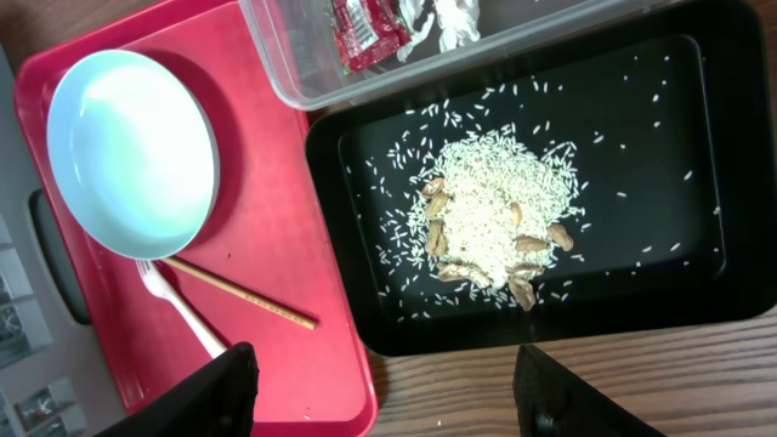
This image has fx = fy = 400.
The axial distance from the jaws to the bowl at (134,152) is 28.2 centimeters.
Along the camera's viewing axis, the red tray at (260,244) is 35.5 centimeters out.
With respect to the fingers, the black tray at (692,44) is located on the right.
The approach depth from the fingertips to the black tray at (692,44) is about 19.3 centimeters.
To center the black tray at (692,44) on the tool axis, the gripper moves 18.9 centimeters right and 6.9 centimeters up.
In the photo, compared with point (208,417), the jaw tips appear higher.
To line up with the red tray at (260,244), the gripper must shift left.
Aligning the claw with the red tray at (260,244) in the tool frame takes 11.4 centimeters left and 9.8 centimeters down.
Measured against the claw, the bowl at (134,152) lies left.
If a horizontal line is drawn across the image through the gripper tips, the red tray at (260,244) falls above it.
